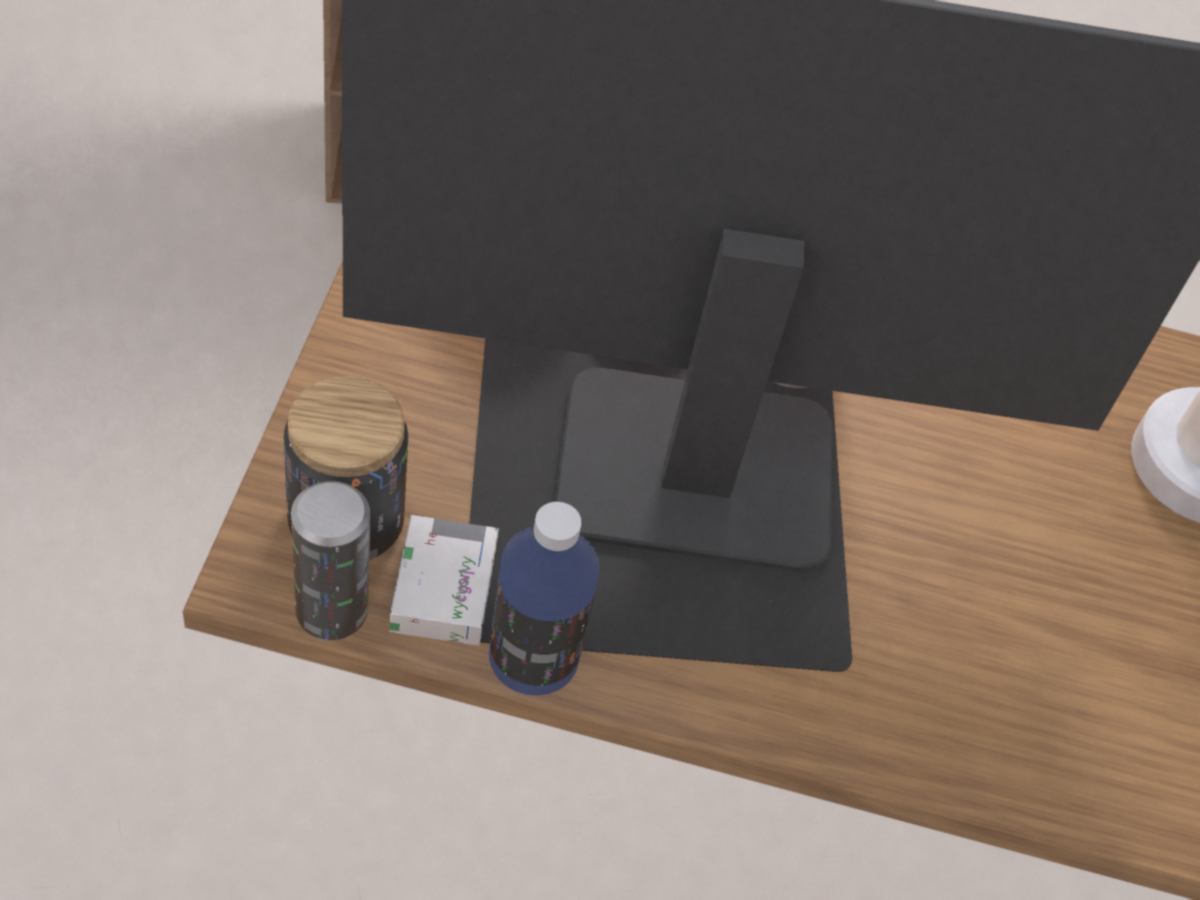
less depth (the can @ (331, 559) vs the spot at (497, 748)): the can @ (331, 559)
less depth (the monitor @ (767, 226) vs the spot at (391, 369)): the monitor @ (767, 226)
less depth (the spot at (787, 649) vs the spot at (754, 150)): the spot at (754, 150)
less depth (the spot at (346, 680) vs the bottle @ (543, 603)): the bottle @ (543, 603)
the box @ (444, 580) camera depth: 1.24 m
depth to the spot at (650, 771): 2.04 m
